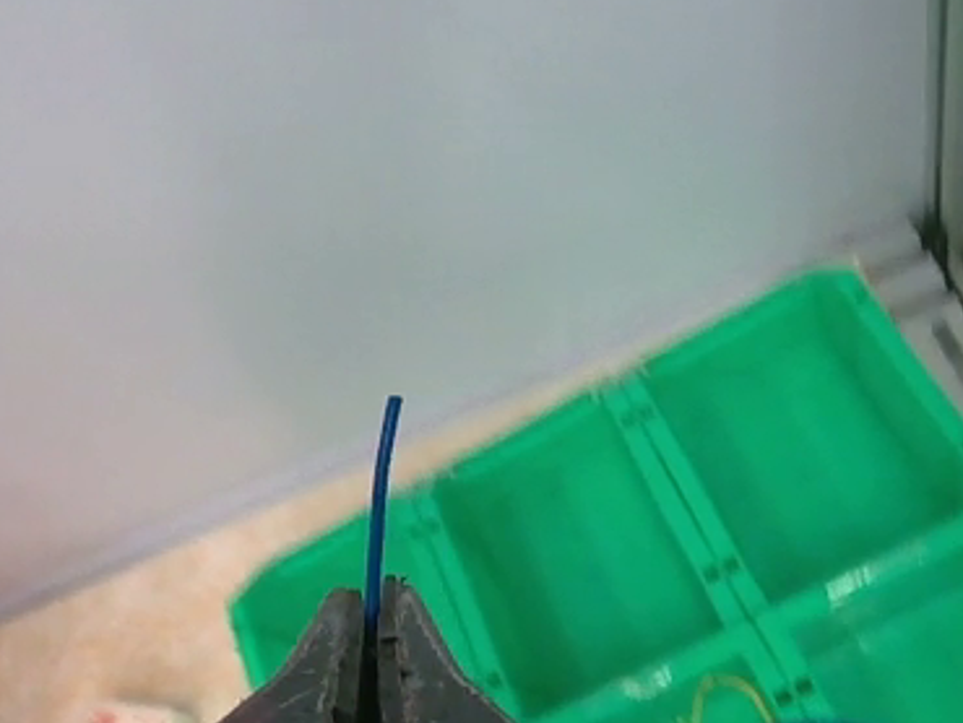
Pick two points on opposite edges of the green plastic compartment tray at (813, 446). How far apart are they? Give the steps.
Actual size ≈ 12.0 cm
Edge pixels: (690, 502), (925, 372)
Size in pixels = √((925 − 690)² + (502 − 372)²) = 269 px
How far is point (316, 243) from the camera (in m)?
0.503
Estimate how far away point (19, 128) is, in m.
0.412
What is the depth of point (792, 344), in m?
0.556
